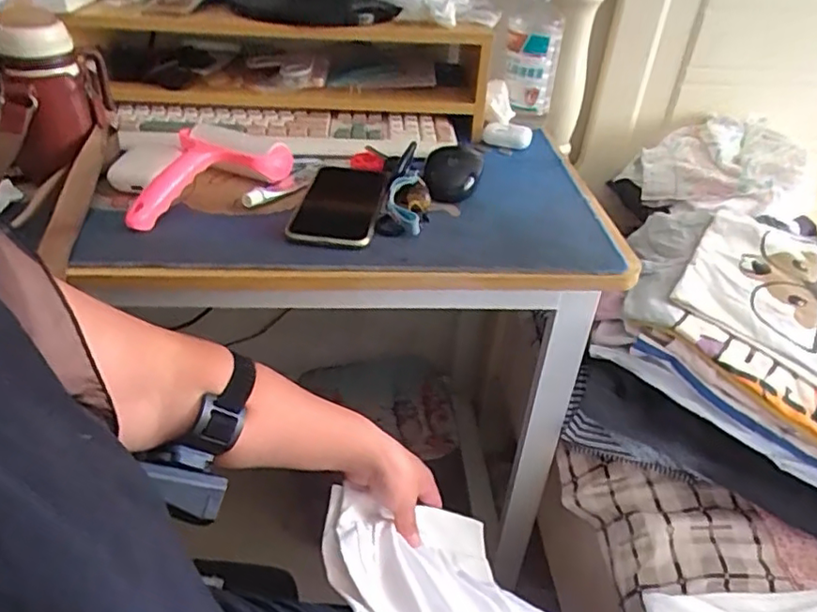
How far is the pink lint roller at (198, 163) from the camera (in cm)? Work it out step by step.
Edges: (124, 216), (292, 153)
Real size ~ 16.9 cm
Size in pixels = sqrt((292 - 124)**2 + (216 - 153)**2) = 179 px
Focal length ~ 610 px
Distance = focal length * real size / size in pixels = 610 * 16.9 / 179 = 57.6 cm
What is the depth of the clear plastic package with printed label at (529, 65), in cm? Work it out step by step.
Edges: (535, 14), (521, 110)
Real size ~ 11.1 cm
Size in pixels = sqrt((535 - 521)**2 + (110 - 14)**2) = 97 px
Distance = focal length * real size / size in pixels = 610 * 11.1 / 97 = 69.8 cm
